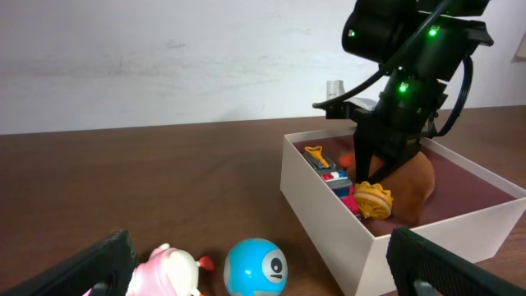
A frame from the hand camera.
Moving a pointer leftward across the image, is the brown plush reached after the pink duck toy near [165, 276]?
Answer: No.
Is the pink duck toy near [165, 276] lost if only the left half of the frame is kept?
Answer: No.
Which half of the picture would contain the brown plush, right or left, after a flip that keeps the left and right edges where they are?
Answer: Right.
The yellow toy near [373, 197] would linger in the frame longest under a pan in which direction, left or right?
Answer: Right.
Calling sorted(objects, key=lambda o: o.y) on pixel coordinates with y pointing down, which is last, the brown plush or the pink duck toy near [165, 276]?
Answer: The pink duck toy.
